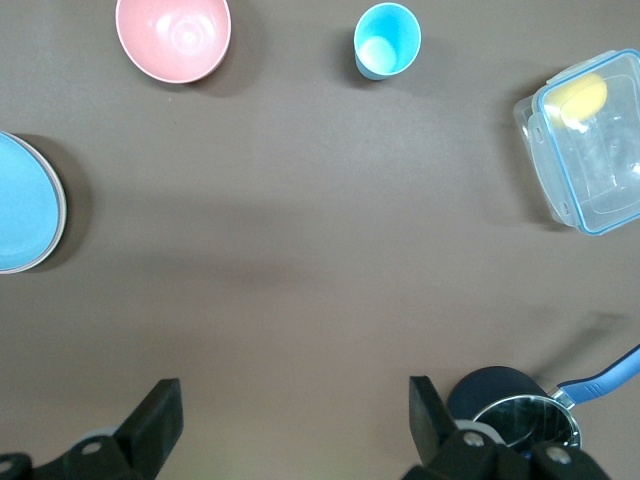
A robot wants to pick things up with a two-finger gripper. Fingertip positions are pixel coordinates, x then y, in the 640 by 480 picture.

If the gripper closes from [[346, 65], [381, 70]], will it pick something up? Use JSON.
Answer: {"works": false, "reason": "slips"}

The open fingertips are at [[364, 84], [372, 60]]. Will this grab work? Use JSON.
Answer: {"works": true}

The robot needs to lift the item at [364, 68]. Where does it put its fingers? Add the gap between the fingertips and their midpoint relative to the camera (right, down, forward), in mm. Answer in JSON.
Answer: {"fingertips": [[365, 83], [374, 63]], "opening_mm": 26, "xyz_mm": [60, -212, 488]}

